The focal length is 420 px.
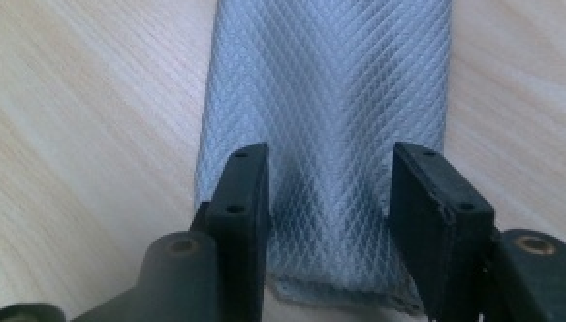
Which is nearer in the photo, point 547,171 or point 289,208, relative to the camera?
point 289,208

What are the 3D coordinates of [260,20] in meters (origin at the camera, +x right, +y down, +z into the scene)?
(-0.006, -0.041, 0.121)

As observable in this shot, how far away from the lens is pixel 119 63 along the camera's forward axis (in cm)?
13.6

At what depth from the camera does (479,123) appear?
0.127 m

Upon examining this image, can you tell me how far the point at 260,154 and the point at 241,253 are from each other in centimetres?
2.6

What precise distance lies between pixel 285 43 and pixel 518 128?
0.248ft

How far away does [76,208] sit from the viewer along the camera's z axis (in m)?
0.120

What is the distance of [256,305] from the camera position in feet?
0.245

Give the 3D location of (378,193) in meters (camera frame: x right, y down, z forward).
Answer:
(0.023, 0.008, 0.099)

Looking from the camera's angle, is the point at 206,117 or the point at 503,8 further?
the point at 503,8

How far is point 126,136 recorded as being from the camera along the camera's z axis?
0.128m

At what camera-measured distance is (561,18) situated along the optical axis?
0.140 m

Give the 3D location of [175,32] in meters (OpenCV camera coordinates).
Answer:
(-0.036, -0.043, 0.140)

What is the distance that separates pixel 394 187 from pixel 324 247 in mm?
20

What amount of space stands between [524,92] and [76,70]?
143 mm

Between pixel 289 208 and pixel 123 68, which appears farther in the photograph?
pixel 123 68

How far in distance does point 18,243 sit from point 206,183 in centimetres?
5.4

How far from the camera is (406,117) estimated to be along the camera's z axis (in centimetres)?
10.6

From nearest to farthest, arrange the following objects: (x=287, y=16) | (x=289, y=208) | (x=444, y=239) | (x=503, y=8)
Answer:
(x=444, y=239) → (x=289, y=208) → (x=287, y=16) → (x=503, y=8)

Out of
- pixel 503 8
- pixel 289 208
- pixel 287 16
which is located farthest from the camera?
pixel 503 8

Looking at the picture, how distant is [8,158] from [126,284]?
0.175 feet

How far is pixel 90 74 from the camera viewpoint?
135 millimetres

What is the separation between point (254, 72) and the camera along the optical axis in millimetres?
115
